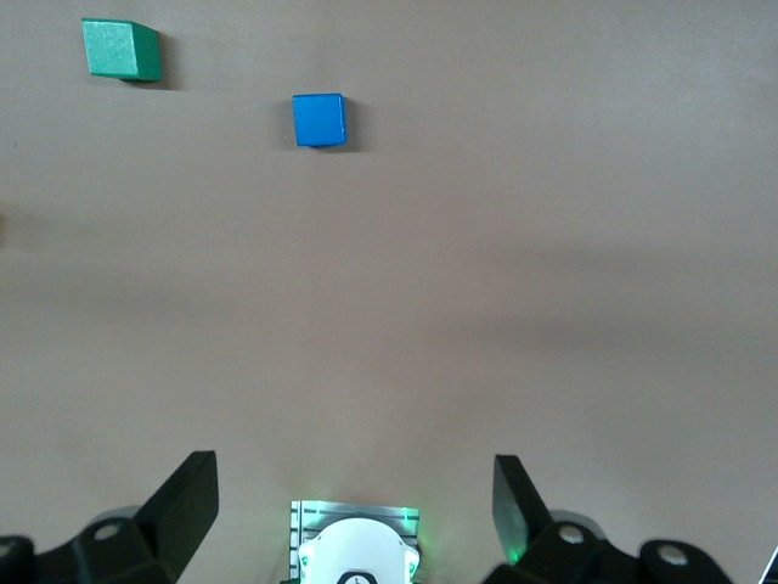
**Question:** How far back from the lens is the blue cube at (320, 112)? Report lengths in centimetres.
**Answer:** approximately 47.5 centimetres

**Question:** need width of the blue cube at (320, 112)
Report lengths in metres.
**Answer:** approximately 0.052 metres

